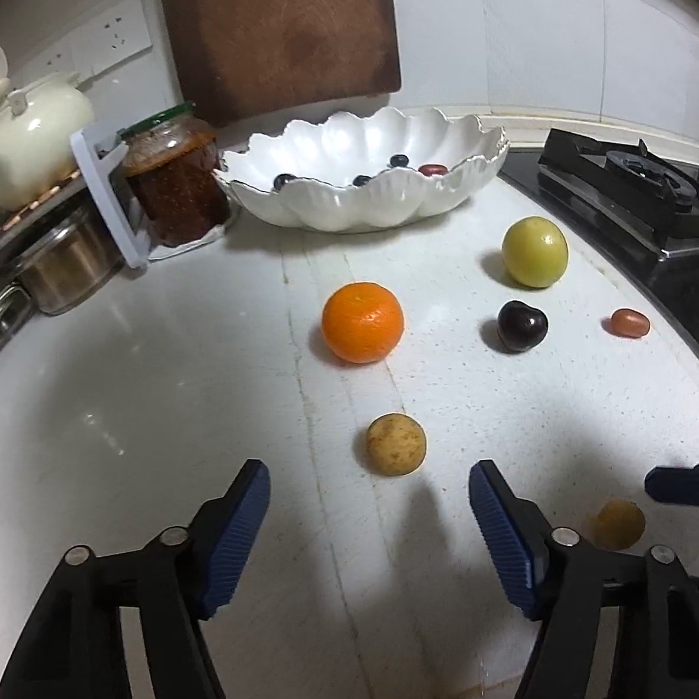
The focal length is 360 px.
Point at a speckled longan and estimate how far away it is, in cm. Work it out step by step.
Position in the image: (394, 437)
Endpoints: (396, 413), (396, 475)
Apparent size = 475 - 413 = 62 px
Physical size ~ 2.6 cm
Depth = focal length * physical size / apparent size = 360 * 2.6 / 62 = 15.1 cm
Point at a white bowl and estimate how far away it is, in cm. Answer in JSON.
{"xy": [328, 155], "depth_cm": 39.1}
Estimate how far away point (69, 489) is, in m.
0.17
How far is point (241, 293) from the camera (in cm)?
26.0
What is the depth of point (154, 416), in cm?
19.5
